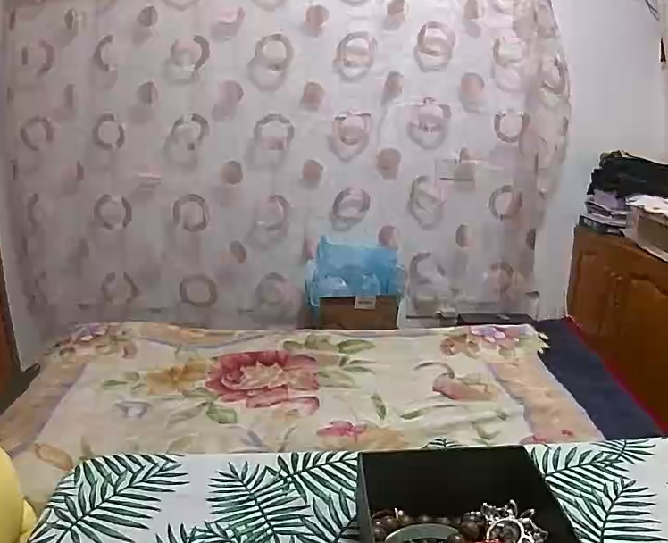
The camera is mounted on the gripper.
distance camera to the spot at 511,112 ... 85 in
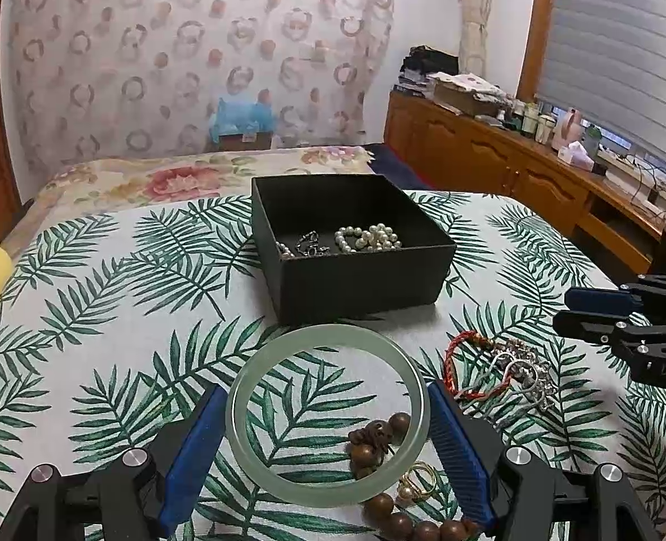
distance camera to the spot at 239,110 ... 74 in
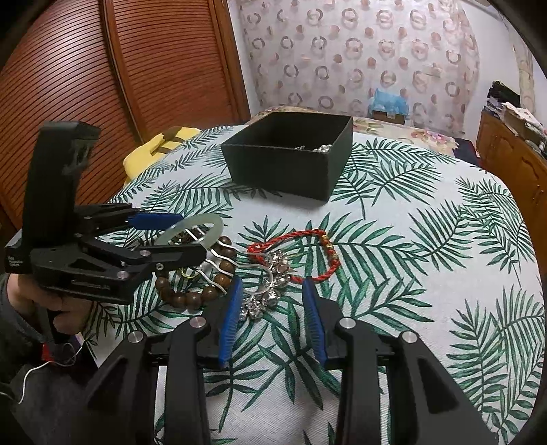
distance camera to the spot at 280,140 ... 12 in
